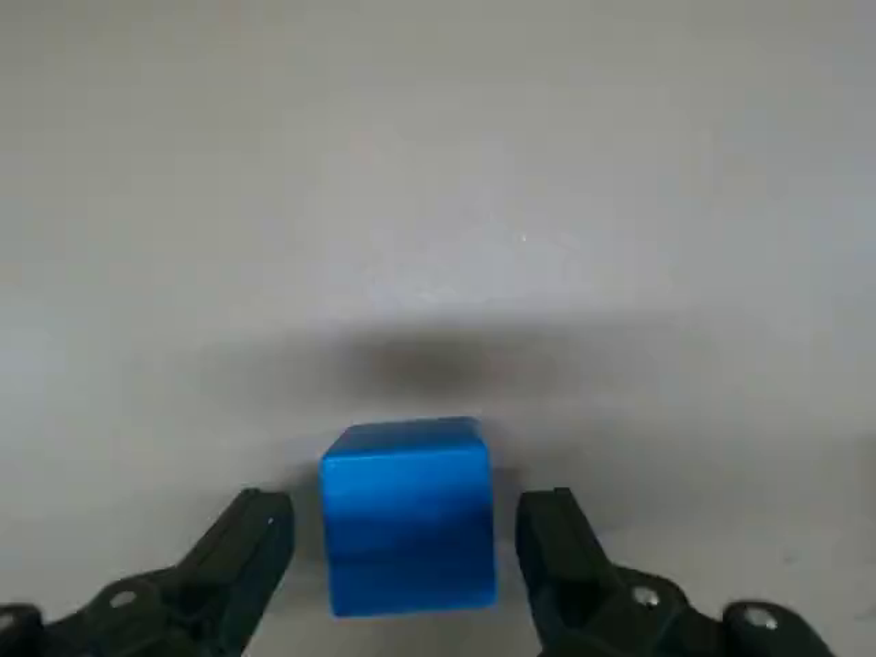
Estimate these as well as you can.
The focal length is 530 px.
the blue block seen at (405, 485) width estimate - 0.048 m.
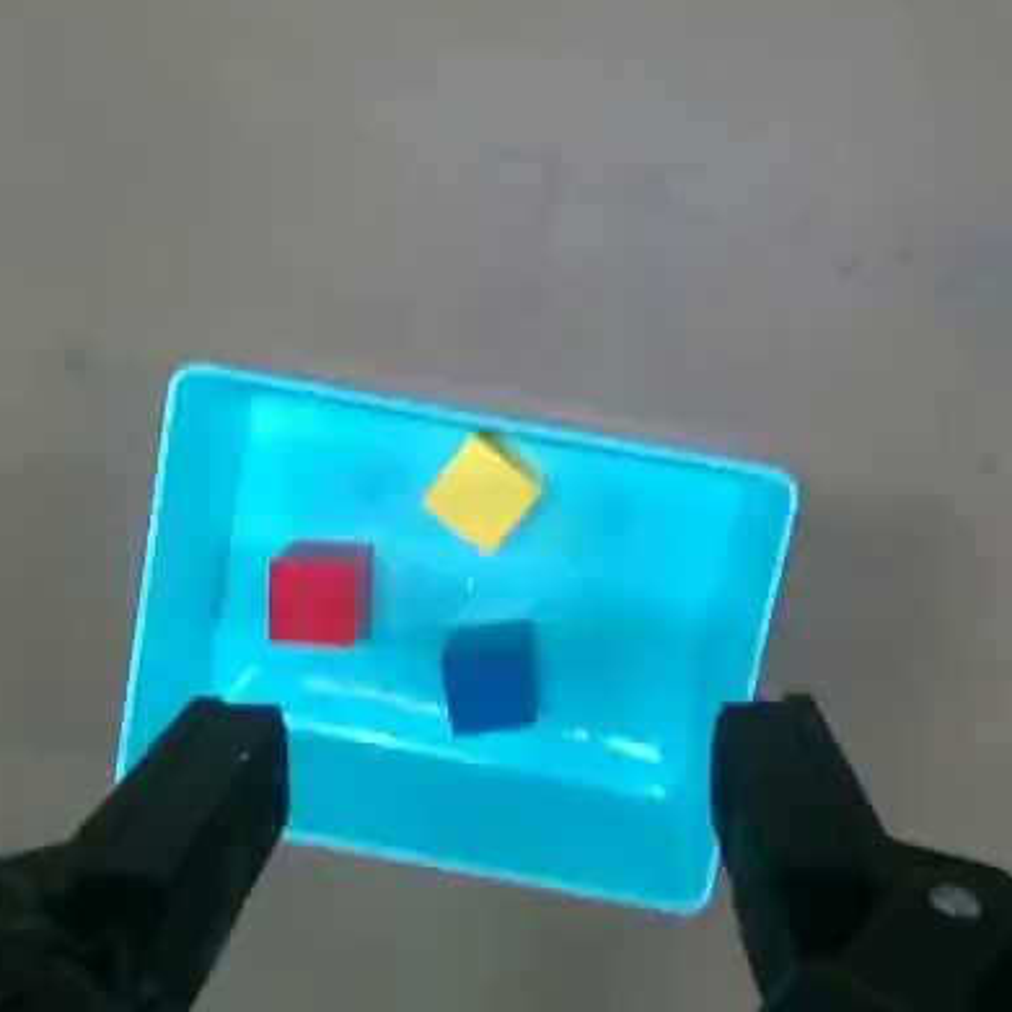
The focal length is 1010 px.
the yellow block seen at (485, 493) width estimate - 0.048 m.
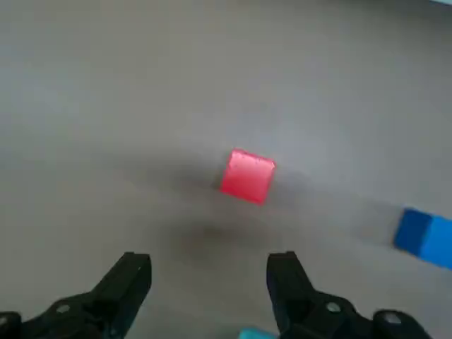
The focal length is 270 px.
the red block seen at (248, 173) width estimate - 0.049 m.
